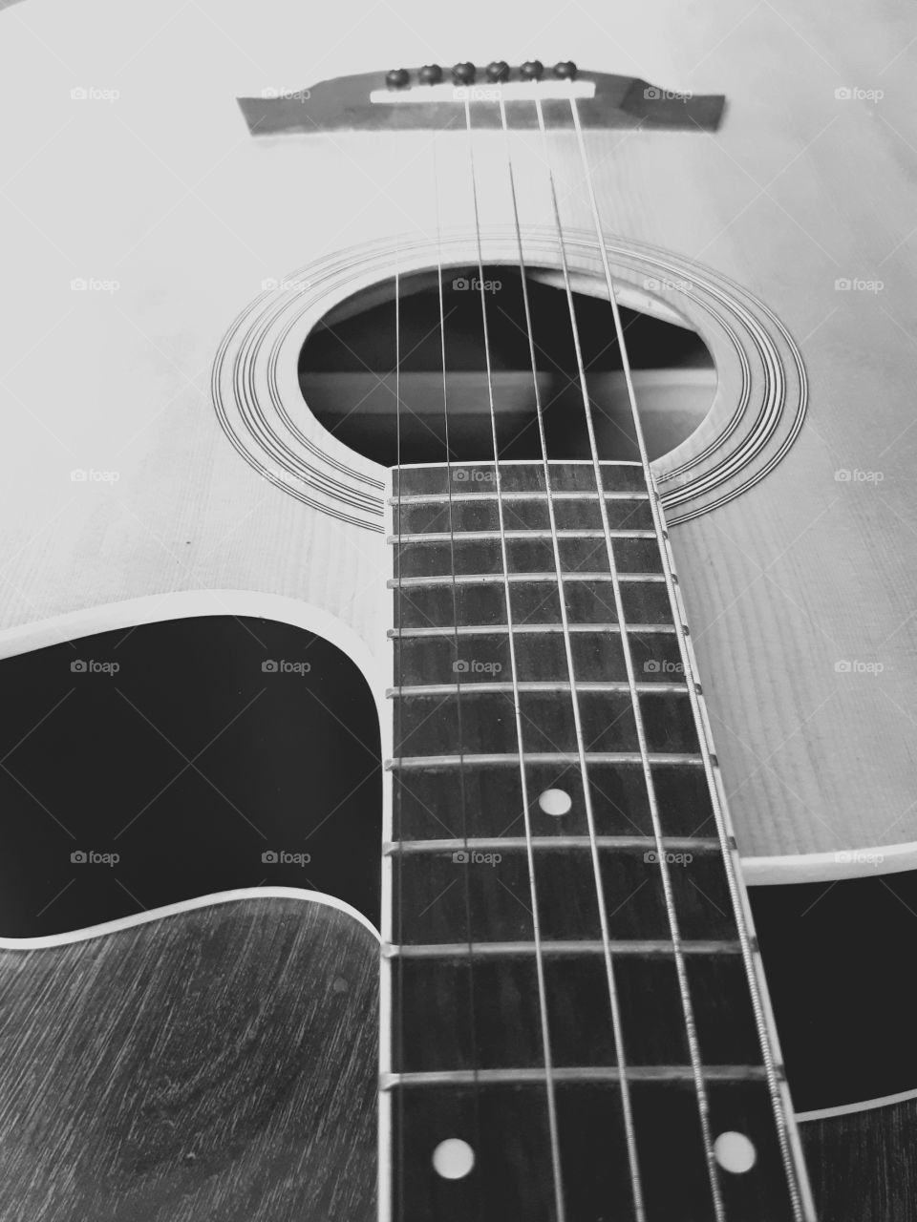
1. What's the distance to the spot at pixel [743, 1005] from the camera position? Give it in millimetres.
198
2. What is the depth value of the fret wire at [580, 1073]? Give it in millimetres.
190
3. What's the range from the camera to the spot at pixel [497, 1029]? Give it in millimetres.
196
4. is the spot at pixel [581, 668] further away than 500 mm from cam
No
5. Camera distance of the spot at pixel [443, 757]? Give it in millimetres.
233
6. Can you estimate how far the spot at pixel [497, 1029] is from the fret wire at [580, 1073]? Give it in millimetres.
14
